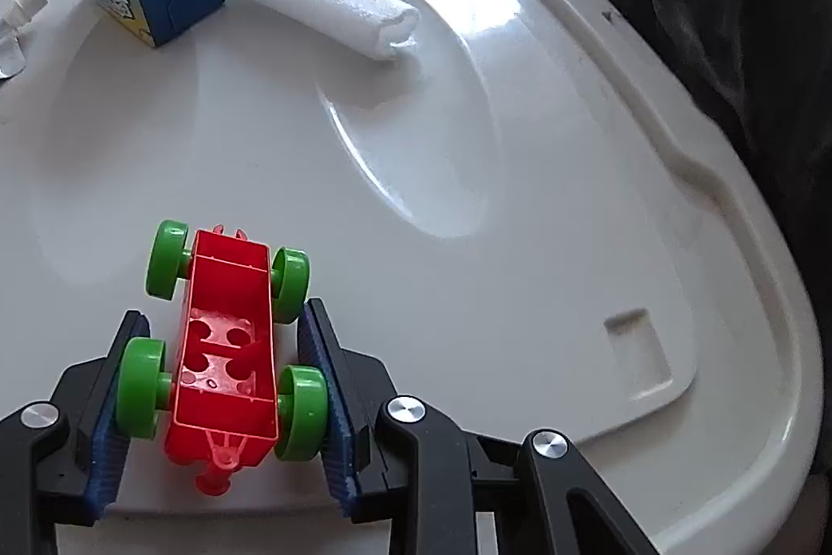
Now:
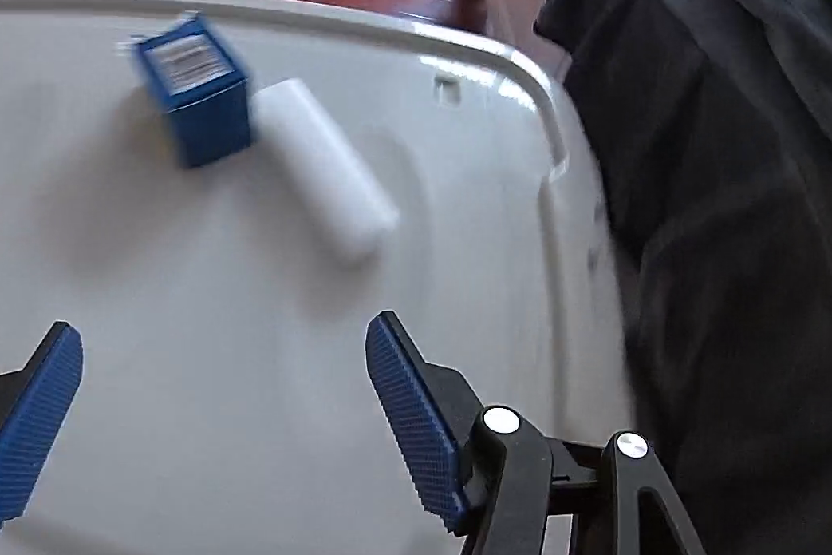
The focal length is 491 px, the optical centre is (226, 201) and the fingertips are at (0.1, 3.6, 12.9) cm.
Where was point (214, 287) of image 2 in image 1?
[238, 130]
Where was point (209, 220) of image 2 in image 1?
[204, 74]
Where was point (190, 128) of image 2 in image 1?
out of view
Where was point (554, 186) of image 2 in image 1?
out of view
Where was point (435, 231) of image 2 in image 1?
[449, 23]
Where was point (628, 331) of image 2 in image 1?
[675, 71]
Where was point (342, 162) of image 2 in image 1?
out of view
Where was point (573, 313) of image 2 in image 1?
[620, 61]
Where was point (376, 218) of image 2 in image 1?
[391, 6]
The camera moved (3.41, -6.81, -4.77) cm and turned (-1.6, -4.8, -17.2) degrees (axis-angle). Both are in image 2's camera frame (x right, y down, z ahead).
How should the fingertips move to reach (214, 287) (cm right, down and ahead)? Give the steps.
Match in image 1: (238, 130)
Lens distortion: small
Corrected for the turn = (238, 130) rotated by (1.6, 4.8, 17.2) degrees = (302, 129)
Shift in y = 129 - 287 = -158 px
Pixels from centre = 129 - 201 = -72 px
Depth = (focal length * move down - pixels from centre * move ahead) / shift = (491 * (-6.81) - (-72) * (-4.77)) / (-158) = (-3343.71 - 343.44) / (-158) = -3687.15 / (-158) = 23.3 cm
Right of the camera = (x - centre x) * depth / focal length = (214 - 226) * 23.3 / 491 = -0.6 cm
Down from the camera = (y - centre y) * depth / focal length = (287 - 201) * 23.3 / 491 = 4.1 cm
From the fingertips = (right, down, depth) - fingertips = (-0.6, 4.1, 23.3) - (0.1, 3.6, 12.9) = (-0.7, 0.5, 10.4) cm
Would the fingertips close on that exact spot? no
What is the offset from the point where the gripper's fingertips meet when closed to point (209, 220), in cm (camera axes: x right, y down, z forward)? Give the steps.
Match in image 1: (204, 74)
Lens distortion: small
Corrected for the turn = (204, 74) rotated by (1.6, 4.8, 17.2) degrees = (286, 64)
Shift in y = 64 - 220 = -156 px
Pixels from centre = 64 - 201 = -137 px
Depth = (focal length * move down - pixels from centre * move ahead) / shift = (491 * (-6.81) - (-137) * (-4.77)) / (-156) = (-3343.71 - 653.49) / (-156) = -3997.2 / (-156) = 25.6 cm
Right of the camera = (x - centre x) * depth / focal length = (209 - 226) * 25.6 / 491 = -0.9 cm
Down from the camera = (y - centre y) * depth / focal length = (220 - 201) * 25.6 / 491 = 1.0 cm
From the fingertips = (right, down, depth) - fingertips = (-0.9, 1.0, 25.6) - (0.1, 3.6, 12.9) = (-1.0, -2.6, 12.7) cm
Would the fingertips close on that exact spot? no
